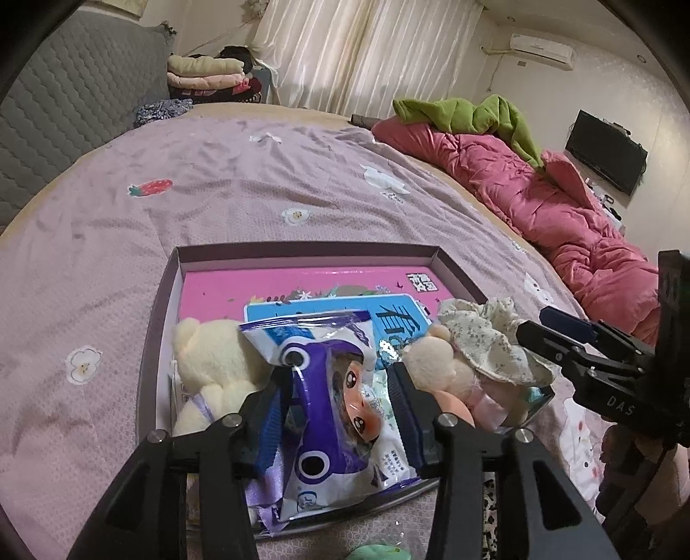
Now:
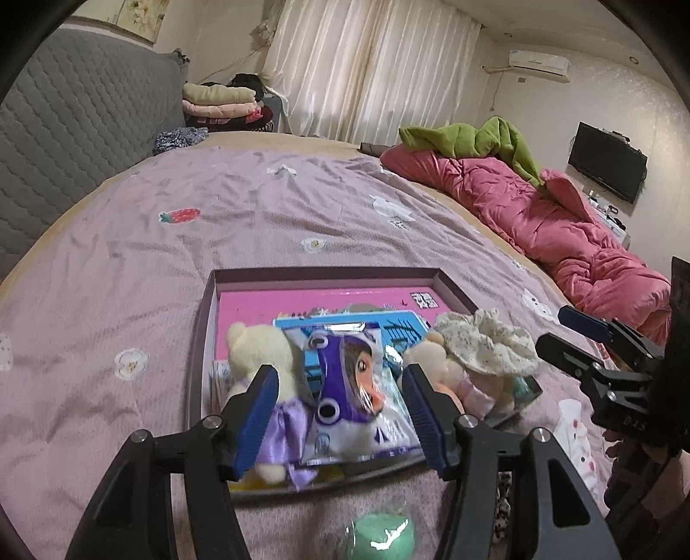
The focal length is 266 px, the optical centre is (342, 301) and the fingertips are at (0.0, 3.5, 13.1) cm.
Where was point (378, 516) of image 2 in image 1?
[372, 546]
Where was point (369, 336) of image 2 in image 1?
[360, 334]
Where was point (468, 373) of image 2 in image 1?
[479, 378]
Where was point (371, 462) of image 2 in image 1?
[367, 502]
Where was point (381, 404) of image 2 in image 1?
[377, 432]
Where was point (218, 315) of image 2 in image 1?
[181, 301]
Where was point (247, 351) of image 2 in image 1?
[198, 358]
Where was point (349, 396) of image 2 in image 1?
[339, 432]
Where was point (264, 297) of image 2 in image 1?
[236, 277]
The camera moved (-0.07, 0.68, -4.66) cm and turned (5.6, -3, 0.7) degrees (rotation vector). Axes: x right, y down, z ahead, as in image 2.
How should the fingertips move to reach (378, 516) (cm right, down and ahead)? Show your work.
Match in image 1: (372, 546)
Lens distortion: too large to triangulate
Estimated depth ≈ 13.3 cm
Right of the camera ≈ 2.4 cm
Down from the camera ≈ 14.4 cm
Offset = (right, down, depth) - fingertips = (2.4, 14.4, 13.3) - (0.0, 3.5, 13.1) = (2.4, 10.9, 0.2) cm
Would closing now pinch that exact spot? no
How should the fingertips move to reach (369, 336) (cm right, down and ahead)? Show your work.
Match in image 1: (360, 334)
Lens distortion: small
Without the rotation = (360, 334) rotated by (-5.6, 3, -0.7) degrees = (375, 361)
Shift in y = 361 - 336 = 25 px
Pixels from centre = 361 - 301 = 60 px
Depth = (focal length * move down - pixels from centre * move ahead) / shift = (266 * 0.68 - 60 * (-4.66)) / 25 = (180.88 - (-279.6)) / 25 = 460.48 / 25 = 18.4 cm
Right of the camera = (x - centre x) * depth / focal length = (369 - 342) * 18.4 / 266 = 1.9 cm
Down from the camera = (y - centre y) * depth / focal length = (336 - 301) * 18.4 / 266 = 2.4 cm
Offset = (right, down, depth) - fingertips = (1.9, 2.4, 18.4) - (0.0, 3.5, 13.1) = (1.9, -1.1, 5.3) cm
Would closing now pinch that exact spot? no
